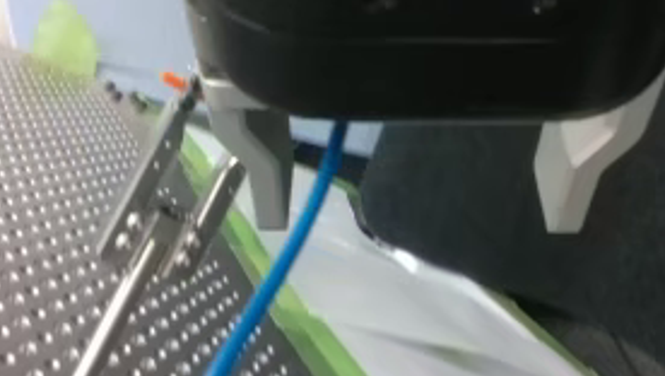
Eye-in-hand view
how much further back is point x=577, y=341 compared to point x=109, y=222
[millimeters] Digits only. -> 667
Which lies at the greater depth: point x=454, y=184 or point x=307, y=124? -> point x=307, y=124
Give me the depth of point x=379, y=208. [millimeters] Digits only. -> 918
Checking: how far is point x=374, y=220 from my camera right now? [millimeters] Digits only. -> 922
